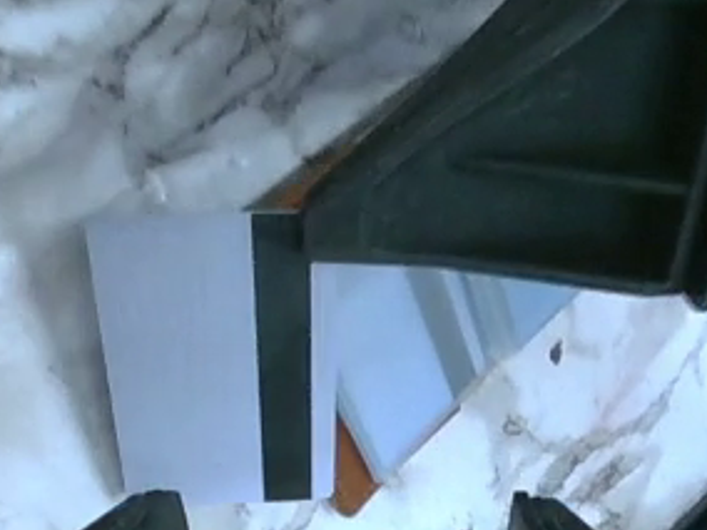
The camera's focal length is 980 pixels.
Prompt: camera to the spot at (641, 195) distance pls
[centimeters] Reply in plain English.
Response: The camera is separated from the spot at (641, 195) by 20.9 centimeters.

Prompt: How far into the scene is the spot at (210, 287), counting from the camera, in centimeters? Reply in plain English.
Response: From the viewpoint of this photo, the spot at (210, 287) is 22.1 centimeters away.

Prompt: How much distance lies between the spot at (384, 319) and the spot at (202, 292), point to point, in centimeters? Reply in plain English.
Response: The straight-line distance between the spot at (384, 319) and the spot at (202, 292) is 8.6 centimeters.

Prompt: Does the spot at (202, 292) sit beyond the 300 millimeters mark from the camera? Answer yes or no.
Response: no

